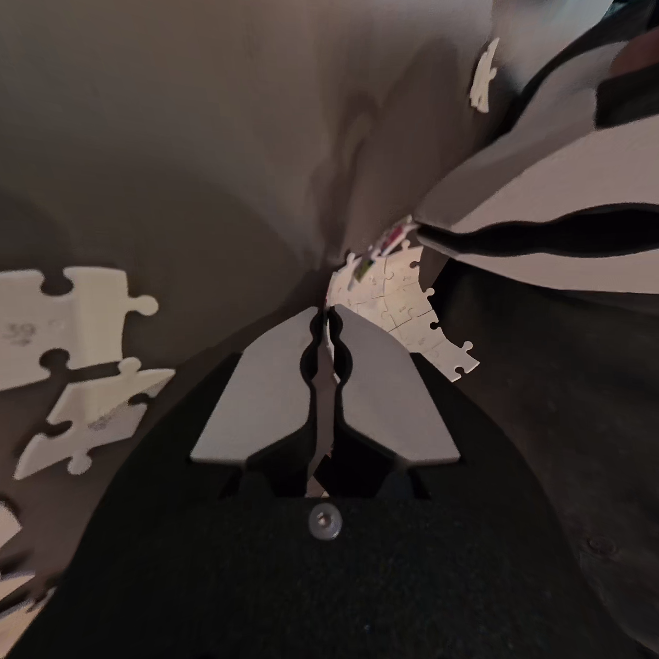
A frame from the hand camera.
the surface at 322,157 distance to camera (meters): 0.109
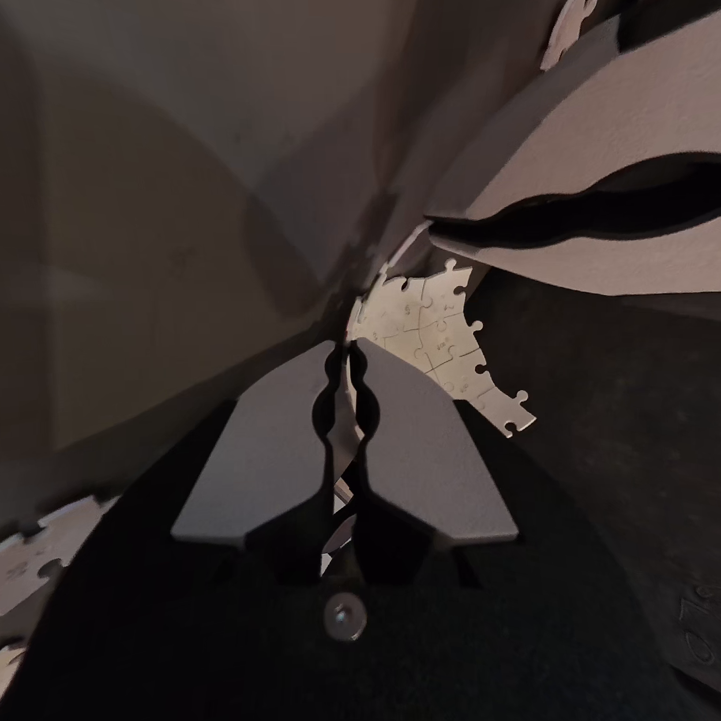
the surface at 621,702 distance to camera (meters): 0.041
